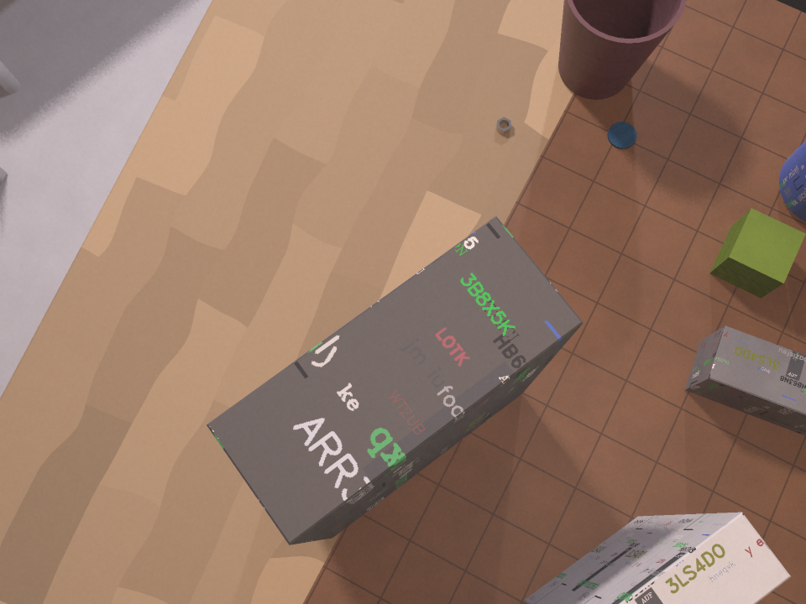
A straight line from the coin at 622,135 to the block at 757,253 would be 13 cm long.
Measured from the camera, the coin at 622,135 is 62 cm away.
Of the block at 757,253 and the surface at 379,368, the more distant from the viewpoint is the block at 757,253.
